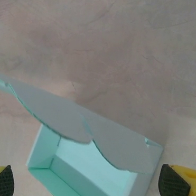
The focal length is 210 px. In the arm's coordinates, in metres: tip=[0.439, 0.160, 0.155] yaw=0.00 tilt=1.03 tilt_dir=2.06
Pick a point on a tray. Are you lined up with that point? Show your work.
Tray: at (85, 179)
Where the gripper would land, going straight down: (179, 179)
Gap right in the image ≈ -0.116 m
Gap up in the image ≈ 0.002 m
Image right, in the arm's axes = (cos(yaw), sin(yaw)) = (cos(0.00), sin(0.00)) = (1.000, 0.000)
Image up, in the arm's axes = (-sin(yaw), cos(yaw)) = (0.000, 1.000)
Move = gap right × image right + gap up × image up = -0.116 × (1.000, 0.000) + 0.002 × (0.000, 1.000) = (-0.116, 0.002) m
New position = tip + move = (0.439, 0.160) + (-0.116, 0.002) = (0.323, 0.162) m
Distance to move = √((-0.116)² + 0.002²) = 0.116 m
Lined up (within 0.02 m)? 0.116 ≥ 0.02, so no
